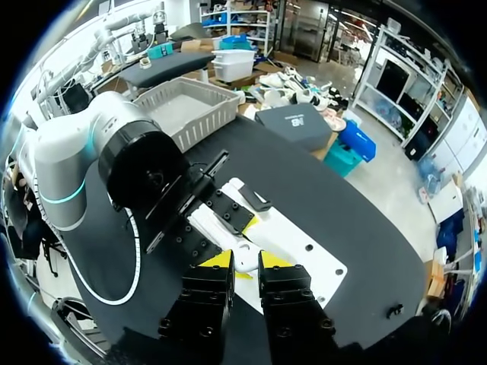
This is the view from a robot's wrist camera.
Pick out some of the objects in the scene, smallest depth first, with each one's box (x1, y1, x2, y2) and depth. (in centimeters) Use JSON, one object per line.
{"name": "grey plastic crate", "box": [134, 78, 239, 152], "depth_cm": 47.1}
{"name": "grey shoe box", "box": [256, 103, 332, 151], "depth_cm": 63.3}
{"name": "teal box", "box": [323, 141, 362, 177], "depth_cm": 100.9}
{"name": "white plastic bin", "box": [212, 49, 255, 63], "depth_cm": 115.0}
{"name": "white plastic bin", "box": [212, 59, 253, 82], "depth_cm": 128.4}
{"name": "cardboard box", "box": [253, 62, 284, 73], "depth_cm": 192.8}
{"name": "cardboard box", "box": [273, 51, 298, 65], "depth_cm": 194.1}

